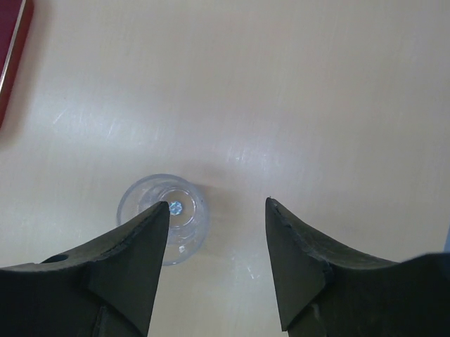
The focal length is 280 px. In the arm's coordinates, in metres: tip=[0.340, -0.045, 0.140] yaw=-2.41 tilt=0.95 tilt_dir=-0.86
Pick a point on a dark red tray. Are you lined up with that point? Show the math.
Dark red tray: at (16, 12)
Spot straight below the gripper: (217, 199)
Error right in the picture ~ -0.184 m
Error up in the picture ~ 0.175 m
Picture right, in the arm's axes = (cos(yaw), sin(yaw)) = (cos(-2.41), sin(-2.41)) = (-0.744, -0.668)
Picture up, in the arm's axes = (-sin(yaw), cos(yaw)) = (0.668, -0.744)
Move = error right * picture right + error up * picture up = -0.184 * (-0.744, -0.668) + 0.175 * (0.668, -0.744) = (0.254, -0.007) m
New position = tip + move = (0.340, -0.045) + (0.254, -0.007) = (0.594, -0.052) m
Distance to move = sqrt(0.254**2 + (-0.007)**2) = 0.254 m
Lined up (within 0.02 m)? 0.254 >= 0.02, so no
